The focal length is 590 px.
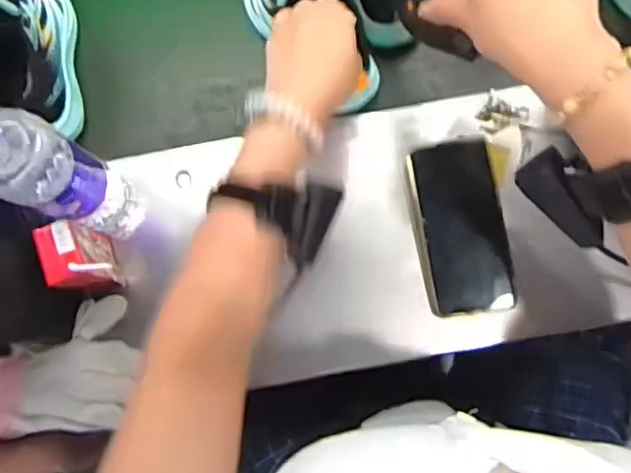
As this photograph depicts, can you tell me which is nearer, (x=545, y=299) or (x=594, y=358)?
(x=545, y=299)

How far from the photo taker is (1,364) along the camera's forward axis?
21.60 inches

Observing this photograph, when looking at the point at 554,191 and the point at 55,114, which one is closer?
the point at 554,191

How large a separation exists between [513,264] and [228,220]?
0.274m

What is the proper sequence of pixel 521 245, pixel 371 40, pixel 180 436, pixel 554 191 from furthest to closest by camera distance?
pixel 371 40, pixel 521 245, pixel 554 191, pixel 180 436

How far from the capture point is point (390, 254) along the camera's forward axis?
577 millimetres

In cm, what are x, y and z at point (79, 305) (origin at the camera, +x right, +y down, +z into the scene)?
(-21.4, 6.2, 53.6)

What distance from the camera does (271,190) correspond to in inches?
16.38

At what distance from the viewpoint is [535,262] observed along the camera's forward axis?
536 mm

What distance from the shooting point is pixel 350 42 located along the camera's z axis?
44.9cm

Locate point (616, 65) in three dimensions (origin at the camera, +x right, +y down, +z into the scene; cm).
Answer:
(16.3, -9.3, 32.1)

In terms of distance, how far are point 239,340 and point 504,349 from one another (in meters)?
0.355

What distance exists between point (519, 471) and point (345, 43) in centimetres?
31.3

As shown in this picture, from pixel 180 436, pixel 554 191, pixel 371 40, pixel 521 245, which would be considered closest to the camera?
pixel 180 436

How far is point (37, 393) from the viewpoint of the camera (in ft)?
1.773

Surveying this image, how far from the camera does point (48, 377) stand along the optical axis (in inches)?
21.22

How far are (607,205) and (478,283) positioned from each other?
204mm

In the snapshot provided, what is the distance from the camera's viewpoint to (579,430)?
61.6 centimetres

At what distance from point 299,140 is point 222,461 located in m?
0.218

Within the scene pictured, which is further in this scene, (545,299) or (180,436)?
(545,299)

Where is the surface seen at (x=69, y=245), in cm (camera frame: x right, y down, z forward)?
(-19.7, 0.7, 47.2)

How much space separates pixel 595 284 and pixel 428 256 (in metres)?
0.150

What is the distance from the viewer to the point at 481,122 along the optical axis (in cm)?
55.9
